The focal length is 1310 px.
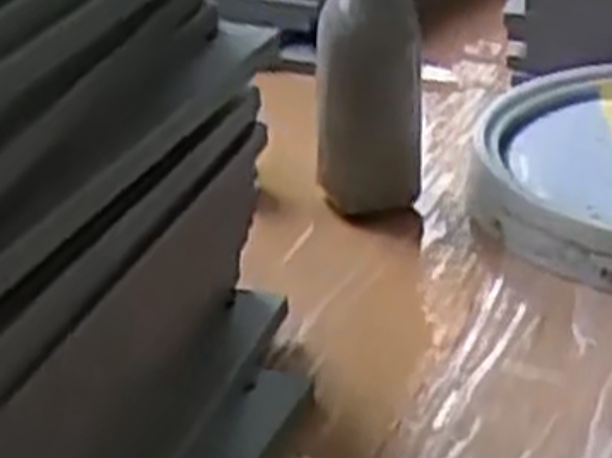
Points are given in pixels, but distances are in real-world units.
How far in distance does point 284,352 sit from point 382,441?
107 millimetres

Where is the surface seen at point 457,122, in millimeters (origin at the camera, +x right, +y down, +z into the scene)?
(131, -92, 1129)

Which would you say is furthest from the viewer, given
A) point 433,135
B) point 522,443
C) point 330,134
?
point 433,135

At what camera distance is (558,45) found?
1024 mm

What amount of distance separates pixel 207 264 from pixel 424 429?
0.139 m

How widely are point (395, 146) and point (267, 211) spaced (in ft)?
0.299

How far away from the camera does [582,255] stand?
0.732 metres

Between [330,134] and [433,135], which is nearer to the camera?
[330,134]

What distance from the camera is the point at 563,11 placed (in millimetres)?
989

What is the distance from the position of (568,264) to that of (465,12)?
55.2 centimetres

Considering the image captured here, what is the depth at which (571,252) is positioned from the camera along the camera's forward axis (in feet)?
2.422

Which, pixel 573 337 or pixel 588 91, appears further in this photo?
pixel 588 91

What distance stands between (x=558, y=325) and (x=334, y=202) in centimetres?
19.5

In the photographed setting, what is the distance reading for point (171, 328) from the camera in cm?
67.8

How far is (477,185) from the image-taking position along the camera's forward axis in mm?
798

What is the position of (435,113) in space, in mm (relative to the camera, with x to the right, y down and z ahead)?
(111, -99, 1123)

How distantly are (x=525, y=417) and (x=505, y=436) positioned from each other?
21 mm

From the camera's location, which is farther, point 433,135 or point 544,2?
point 433,135

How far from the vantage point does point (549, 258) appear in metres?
0.756

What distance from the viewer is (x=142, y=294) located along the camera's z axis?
0.670 m

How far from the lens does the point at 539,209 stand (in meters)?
0.777

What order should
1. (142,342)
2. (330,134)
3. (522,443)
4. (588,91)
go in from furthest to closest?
(588,91) → (330,134) → (142,342) → (522,443)

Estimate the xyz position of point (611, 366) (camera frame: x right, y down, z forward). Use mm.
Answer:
(157, 71, 666)
